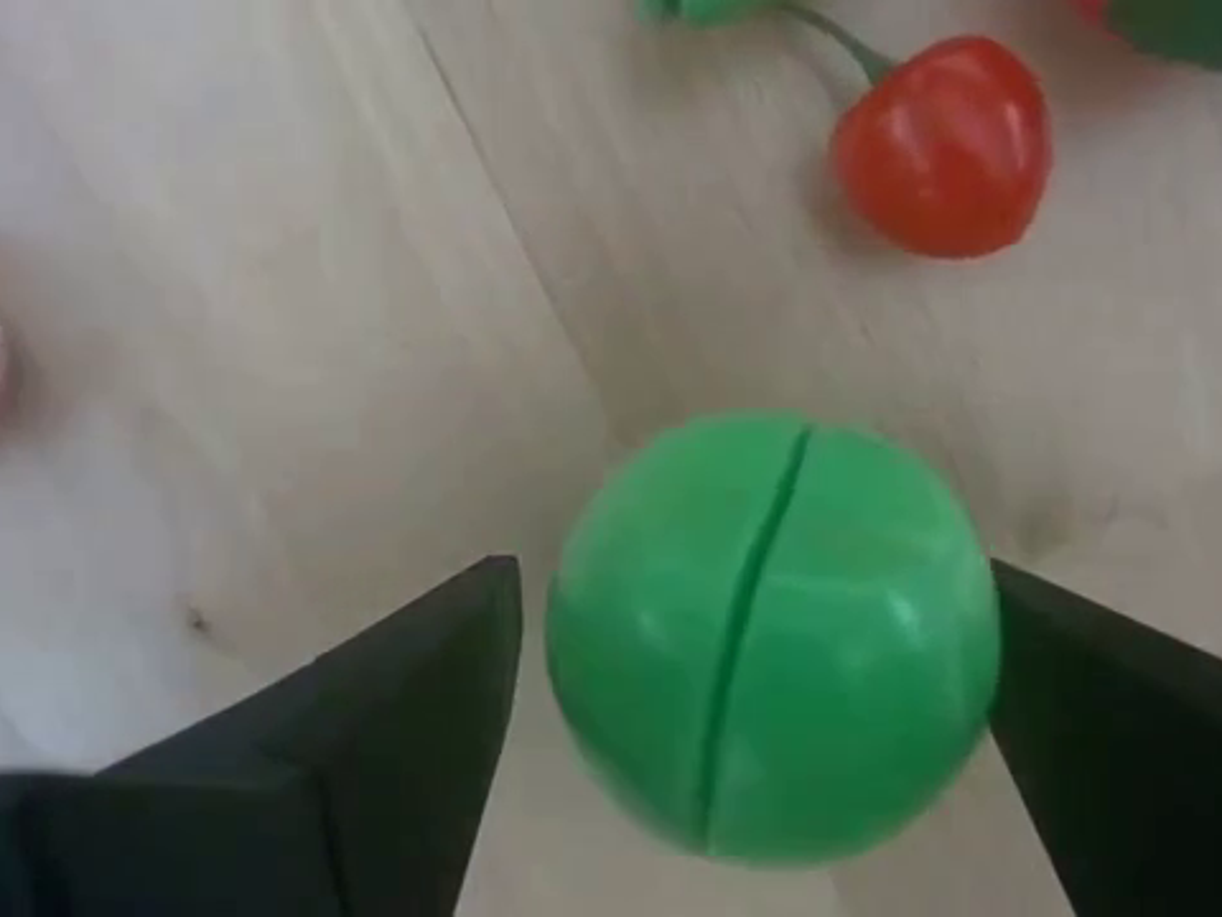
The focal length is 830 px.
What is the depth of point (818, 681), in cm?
7.7
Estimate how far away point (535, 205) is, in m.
0.112
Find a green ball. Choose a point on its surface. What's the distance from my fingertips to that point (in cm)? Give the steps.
Where the fingertips would meet: pixel (762, 593), depth ≈ 10.9 cm
Green ball: pixel (767, 632), depth ≈ 7.7 cm
Forward = object depth − fingertip depth = 7.7 − 10.9 = -3.2 cm
Right of the fingertips ≈ -0.3 cm
Down from the fingertips ≈ -0.2 cm
Total distance = √(forward² + right² + down²) = √((-3.2)² + (-0.3)² + (-0.2)²) = 3.2 cm
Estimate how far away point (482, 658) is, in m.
0.081
